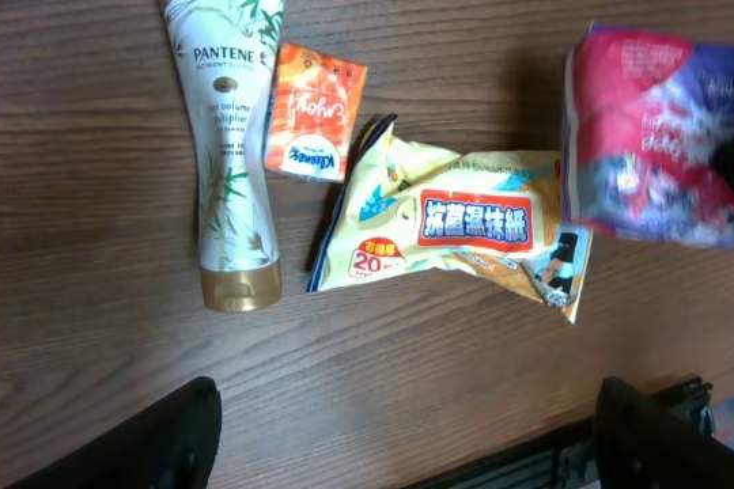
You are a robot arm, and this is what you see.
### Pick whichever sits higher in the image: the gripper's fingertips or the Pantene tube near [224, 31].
the Pantene tube near [224, 31]

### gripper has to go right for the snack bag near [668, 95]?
yes

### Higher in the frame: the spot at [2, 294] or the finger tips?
the spot at [2, 294]

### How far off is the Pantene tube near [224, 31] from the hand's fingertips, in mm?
about 217 millimeters

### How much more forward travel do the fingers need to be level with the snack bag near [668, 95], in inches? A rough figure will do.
about 8 inches

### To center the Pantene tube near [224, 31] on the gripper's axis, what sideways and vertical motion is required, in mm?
left 91 millimeters, then up 72 millimeters

